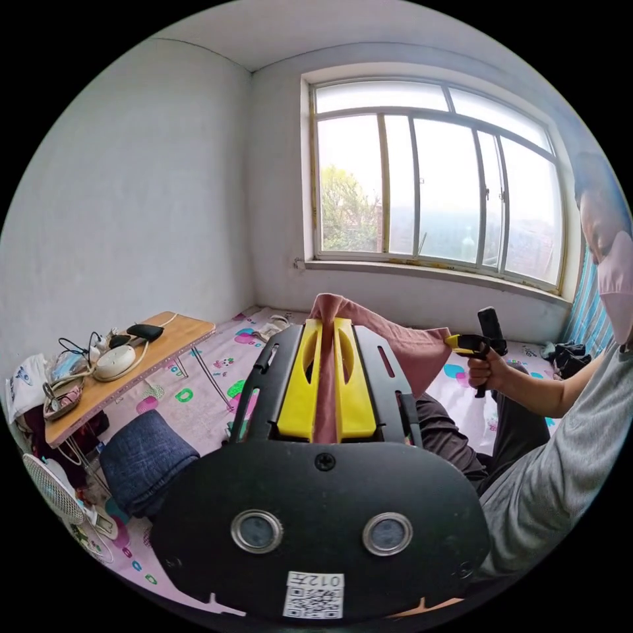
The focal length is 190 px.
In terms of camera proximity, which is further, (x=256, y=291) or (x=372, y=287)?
(x=256, y=291)

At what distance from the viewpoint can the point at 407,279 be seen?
55.05 inches

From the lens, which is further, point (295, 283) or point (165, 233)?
point (295, 283)

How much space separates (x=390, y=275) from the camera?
1.443 m

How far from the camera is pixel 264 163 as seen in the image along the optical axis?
1407mm

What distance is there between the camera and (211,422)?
29.13 inches

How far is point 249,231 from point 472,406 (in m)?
2.369

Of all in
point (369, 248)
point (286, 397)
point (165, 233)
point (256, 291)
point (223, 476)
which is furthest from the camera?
point (256, 291)

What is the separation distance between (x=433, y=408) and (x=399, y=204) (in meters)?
1.636

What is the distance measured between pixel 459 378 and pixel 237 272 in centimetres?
211.5

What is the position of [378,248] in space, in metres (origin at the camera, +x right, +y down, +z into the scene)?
(0.573, -0.707, 1.628)

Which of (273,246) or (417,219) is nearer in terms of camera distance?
(417,219)

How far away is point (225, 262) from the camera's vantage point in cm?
163.1

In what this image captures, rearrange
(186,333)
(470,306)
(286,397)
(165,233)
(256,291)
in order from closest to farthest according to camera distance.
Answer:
(286,397) < (186,333) < (165,233) < (470,306) < (256,291)

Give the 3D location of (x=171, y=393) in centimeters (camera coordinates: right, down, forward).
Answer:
(-90.2, 43.0, 87.9)

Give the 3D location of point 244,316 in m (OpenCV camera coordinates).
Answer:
(-0.784, -0.074, 1.902)

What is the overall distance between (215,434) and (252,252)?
5.834 feet

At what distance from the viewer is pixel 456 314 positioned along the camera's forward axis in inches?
53.04

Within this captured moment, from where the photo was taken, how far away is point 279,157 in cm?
134.3

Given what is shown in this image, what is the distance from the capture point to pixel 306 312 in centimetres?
188.5

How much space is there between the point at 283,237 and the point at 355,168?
0.973 metres

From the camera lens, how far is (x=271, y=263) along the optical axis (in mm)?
1854

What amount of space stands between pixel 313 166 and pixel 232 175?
802mm
